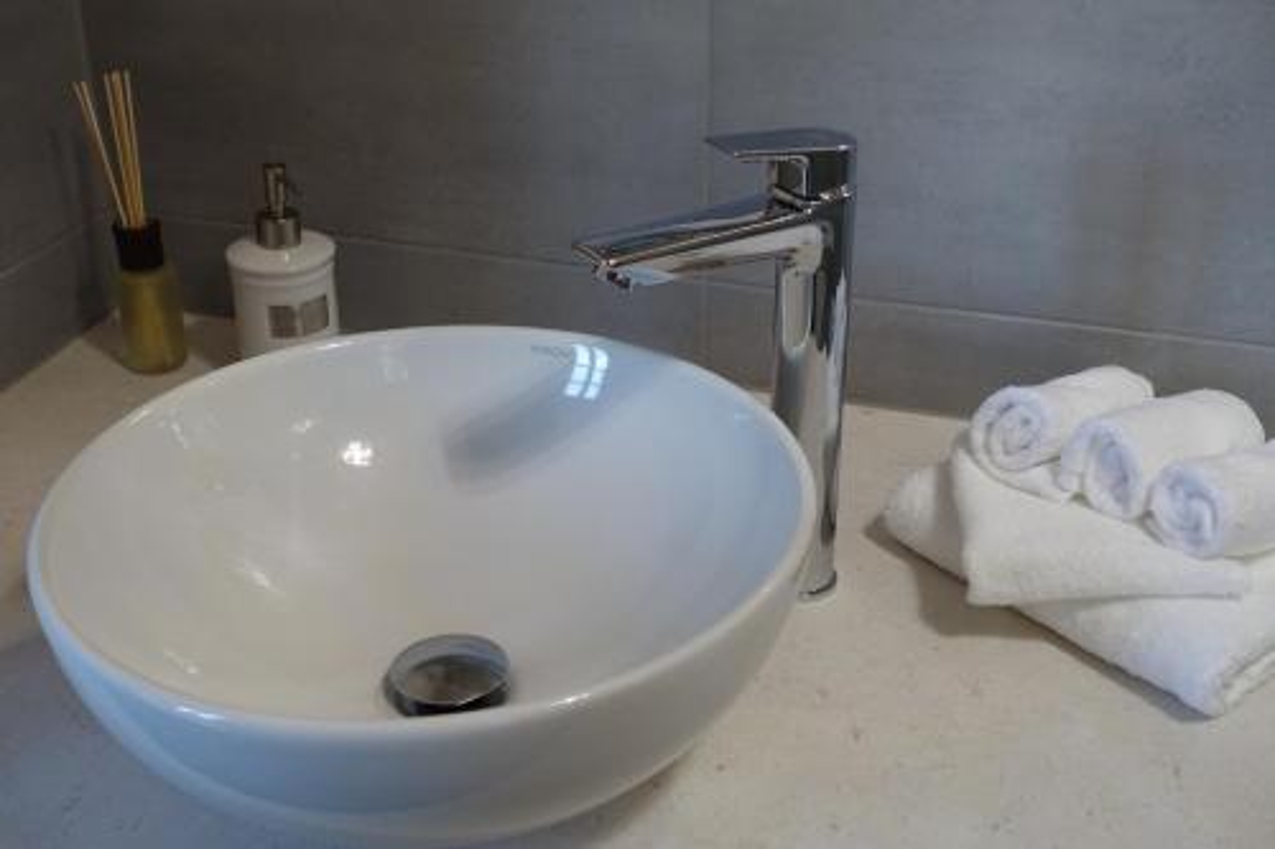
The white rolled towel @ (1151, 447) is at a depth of 1.37m.
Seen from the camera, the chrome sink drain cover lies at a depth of 1.29m.
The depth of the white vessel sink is 1.39m.
